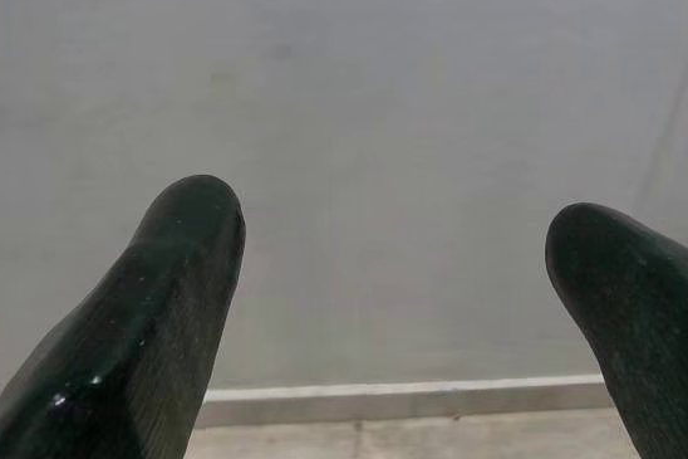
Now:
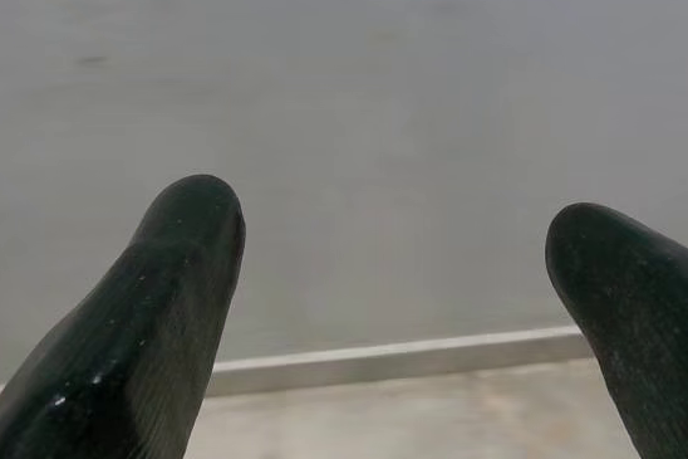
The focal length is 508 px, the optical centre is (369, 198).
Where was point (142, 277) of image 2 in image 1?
on the gripper
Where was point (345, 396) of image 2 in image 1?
[222, 440]
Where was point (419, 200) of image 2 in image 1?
[298, 241]
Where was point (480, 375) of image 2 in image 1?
[368, 425]
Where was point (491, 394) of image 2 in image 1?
[376, 447]
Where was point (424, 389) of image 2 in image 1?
[308, 437]
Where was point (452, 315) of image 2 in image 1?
[335, 362]
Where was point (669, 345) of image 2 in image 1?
on the gripper
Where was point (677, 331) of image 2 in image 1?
on the gripper
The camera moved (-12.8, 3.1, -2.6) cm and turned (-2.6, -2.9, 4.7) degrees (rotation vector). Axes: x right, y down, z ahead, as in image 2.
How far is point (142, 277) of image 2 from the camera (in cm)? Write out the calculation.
Same point in image 1: it moves with the camera, so can't triangulate
Estimated depth ≈ 6.6 cm
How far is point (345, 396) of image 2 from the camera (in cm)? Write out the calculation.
Same point in image 1: (222, 440)
Lens distortion: small
With the camera's turn undone = (222, 440) rotated by (2.6, 2.9, -4.7) degrees = (271, 419)
Parallax in x = 271 - 345 = -74 px
Pixels from centre = 271 - 369 = -98 px
Depth = (focal length · move right - pixels from centre · move ahead) / parallax = (508 · (-12.8) - (-98) · (-2.6)) / (-74) = (-6502.4 - 254.8) / (-74) = -6757.2 / (-74) = 91.3 cm
